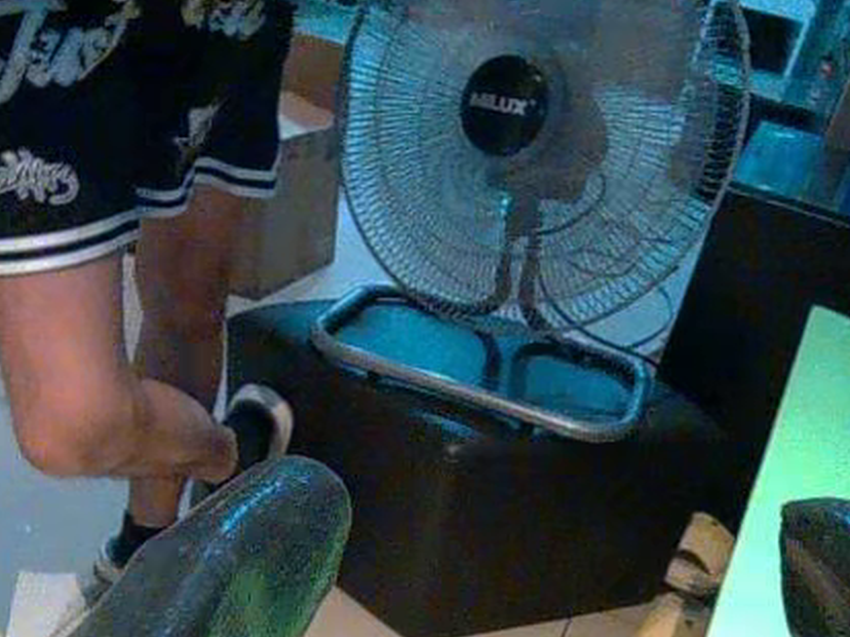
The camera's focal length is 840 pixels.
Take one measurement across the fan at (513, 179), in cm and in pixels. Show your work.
Actual size ≈ 39.7 cm
Edges: (342, 161), (717, 202)
Size in pixels = sqrt((717 - 342)^2 + (202 - 161)^2) = 377 px
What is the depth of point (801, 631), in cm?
10.0
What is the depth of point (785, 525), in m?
0.105
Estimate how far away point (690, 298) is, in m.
1.074
